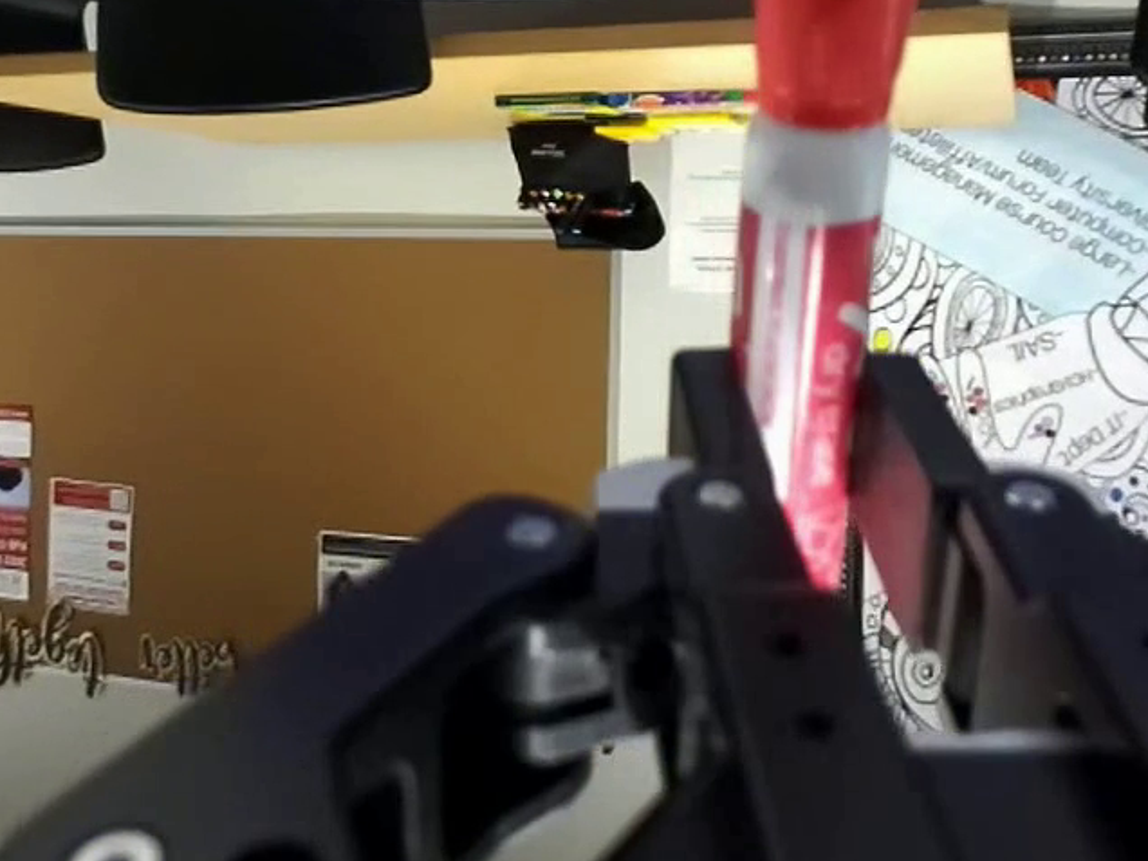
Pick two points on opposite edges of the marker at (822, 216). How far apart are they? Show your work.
Physical size ≈ 1.6 cm
Edges: (740, 205), (879, 224)
Size in pixels = √((879 - 740)² + (224 - 205)²) = 140 px
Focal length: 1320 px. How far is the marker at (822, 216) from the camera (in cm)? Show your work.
Distance from the camera = focal length · physical size / size in pixels = 1320 · 1.6 / 140 = 15.1 cm
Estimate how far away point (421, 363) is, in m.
2.516
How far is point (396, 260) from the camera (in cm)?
253.9
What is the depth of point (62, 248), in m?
2.785
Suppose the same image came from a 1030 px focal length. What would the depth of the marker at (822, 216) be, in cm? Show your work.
Distance from the camera = focal length · physical size / size in pixels = 1030 · 1.6 / 140 = 11.8 cm
